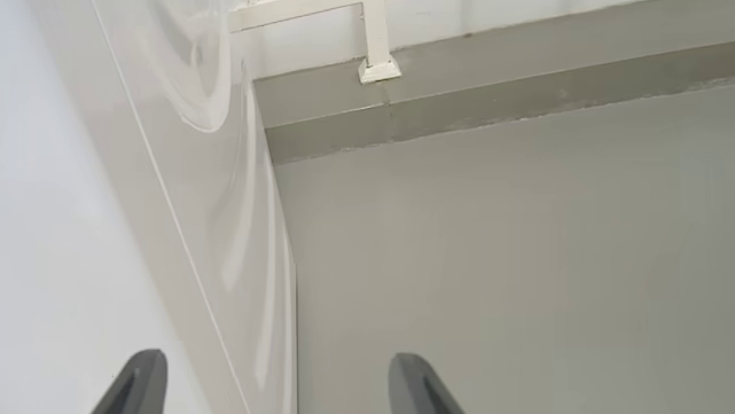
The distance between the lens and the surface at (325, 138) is 98.8 cm.
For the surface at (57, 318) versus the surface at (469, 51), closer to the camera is the surface at (57, 318).
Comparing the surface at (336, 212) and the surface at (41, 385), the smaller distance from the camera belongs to the surface at (41, 385).
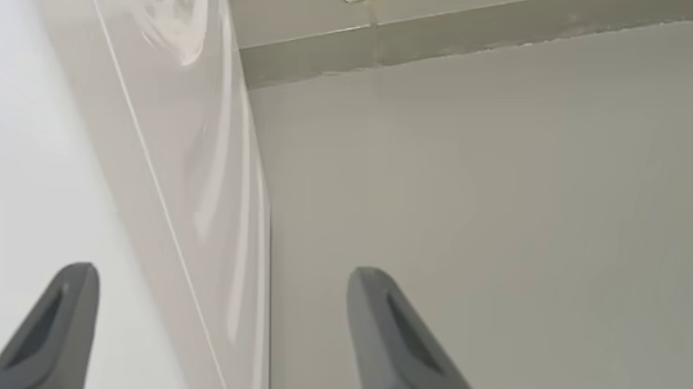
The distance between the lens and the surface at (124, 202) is 22.7 cm.
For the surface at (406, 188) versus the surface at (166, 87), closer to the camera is the surface at (166, 87).
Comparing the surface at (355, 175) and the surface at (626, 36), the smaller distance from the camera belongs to the surface at (355, 175).
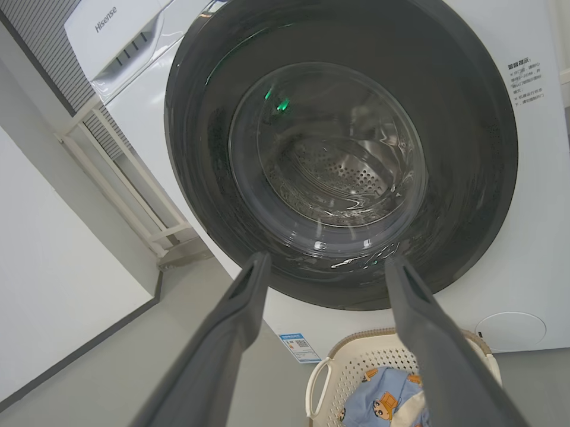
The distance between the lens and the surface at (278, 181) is 48.8 cm.
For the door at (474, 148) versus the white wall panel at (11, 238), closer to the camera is the door.
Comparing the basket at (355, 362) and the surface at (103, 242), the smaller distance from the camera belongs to the basket at (355, 362).
